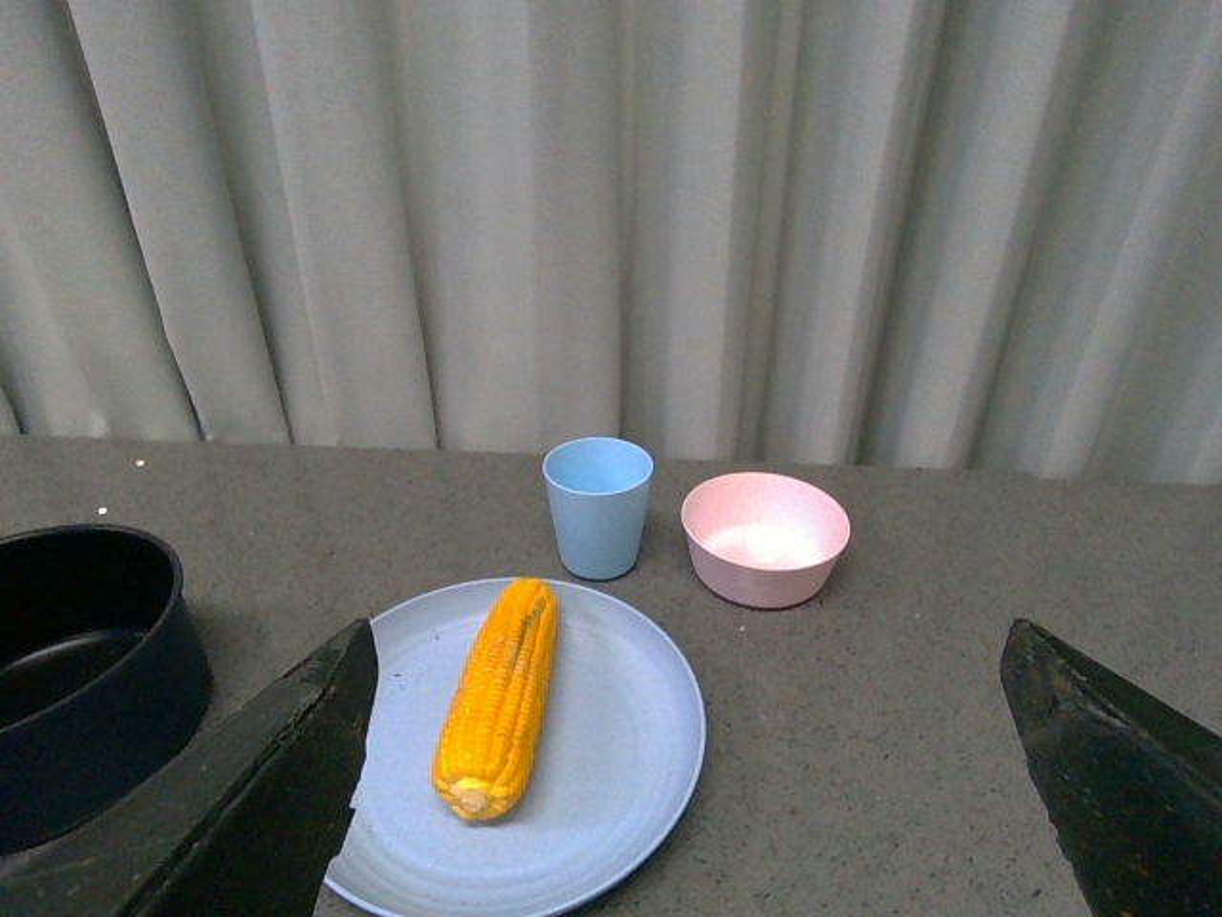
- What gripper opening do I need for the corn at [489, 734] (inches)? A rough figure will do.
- Approx. 2 in.
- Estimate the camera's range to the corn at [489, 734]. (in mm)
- Approx. 372 mm.
